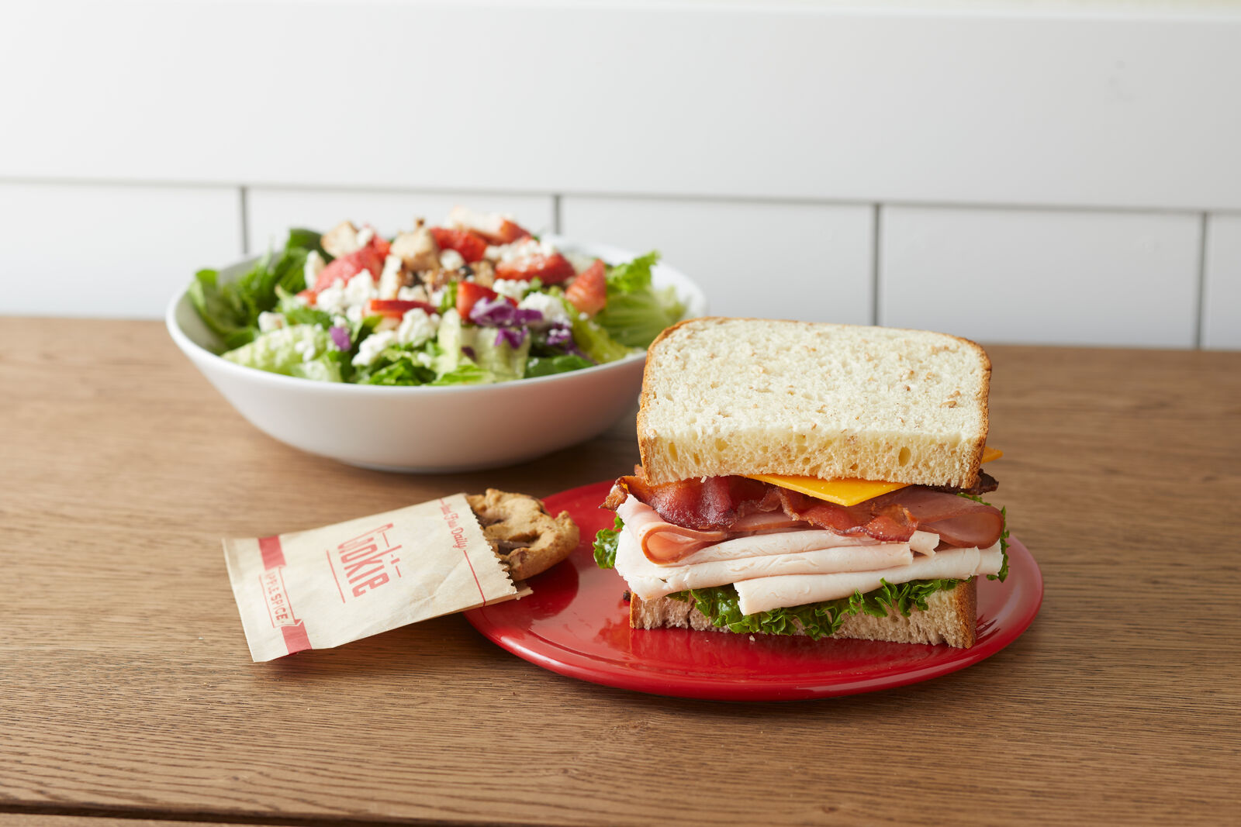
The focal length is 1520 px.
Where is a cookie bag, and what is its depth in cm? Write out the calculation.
Location: (365, 576)
Edges: (239, 601), (494, 553)
Size in the image = √((494 − 239)² + (601 − 553)²) = 259 px
True size ≈ 9.2 cm
Depth = focal length × true size ÷ size in the image = 1520 × 9.2 ÷ 259 = 54.0 cm
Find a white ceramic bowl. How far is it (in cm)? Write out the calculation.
Location: (423, 408)
Edges: (233, 404), (636, 397)
Size in the image = √((636 − 233)² + (404 − 397)²) = 403 px
True size ≈ 16.7 cm
Depth = focal length × true size ÷ size in the image = 1520 × 16.7 ÷ 403 = 63.0 cm
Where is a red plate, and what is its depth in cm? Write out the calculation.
Location: (724, 659)
Edges: (465, 615), (1007, 645)
Size in the image = √((1007 − 465)² + (645 − 615)²) = 543 px
True size ≈ 18.2 cm
Depth = focal length × true size ÷ size in the image = 1520 × 18.2 ÷ 543 = 50.9 cm
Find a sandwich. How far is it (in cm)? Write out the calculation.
Location: (810, 485)
Edges: (613, 489), (997, 485)
Size in the image = √((997 − 613)² + (489 − 485)²) = 384 px
True size ≈ 13.2 cm
Depth = focal length × true size ÷ size in the image = 1520 × 13.2 ÷ 384 = 52.2 cm
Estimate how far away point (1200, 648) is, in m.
0.520
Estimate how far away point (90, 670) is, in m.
0.508
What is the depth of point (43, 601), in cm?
55.2
